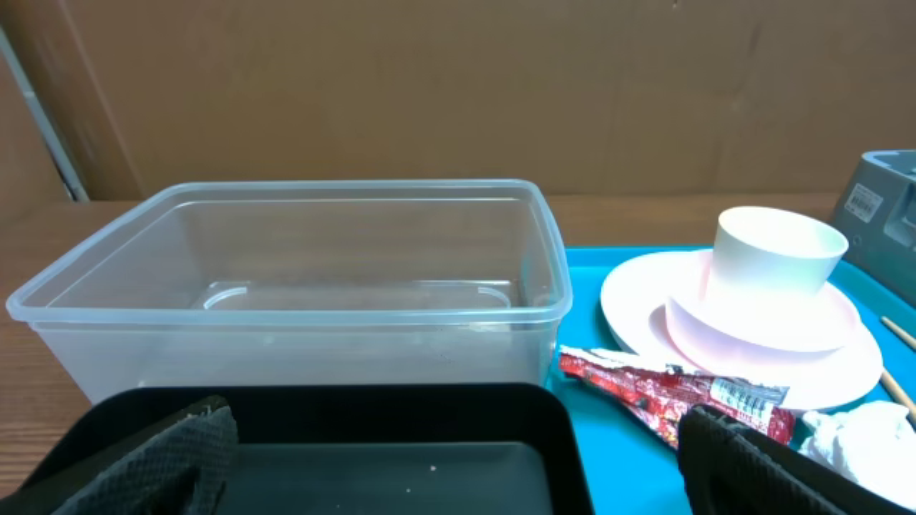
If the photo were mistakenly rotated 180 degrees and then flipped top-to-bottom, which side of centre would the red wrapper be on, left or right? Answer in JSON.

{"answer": "left"}

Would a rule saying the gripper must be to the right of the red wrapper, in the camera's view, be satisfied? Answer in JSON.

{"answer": "no"}

